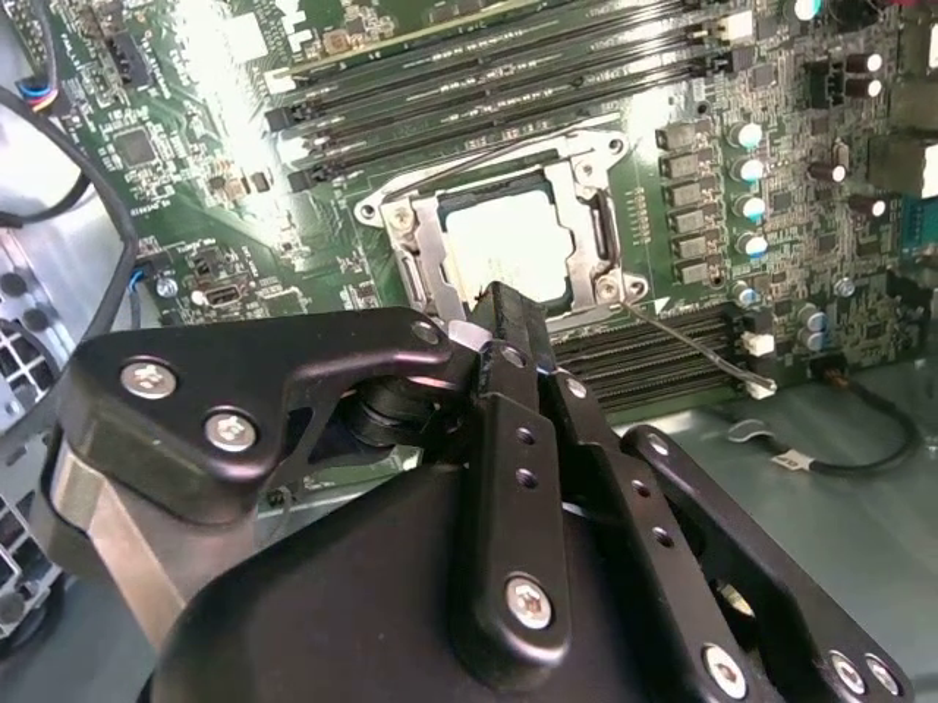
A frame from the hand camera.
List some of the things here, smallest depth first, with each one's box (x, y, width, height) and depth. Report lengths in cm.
- black cable: [0, 86, 139, 375], 18.2 cm
- black cable: [29, 0, 31, 92], 18.8 cm
- green motherboard: [51, 0, 877, 419], 21.6 cm
- black cable: [0, 173, 91, 55], 22.1 cm
- black cable: [698, 406, 93, 49], 23.4 cm
- black cable: [262, 486, 34, 62], 26.4 cm

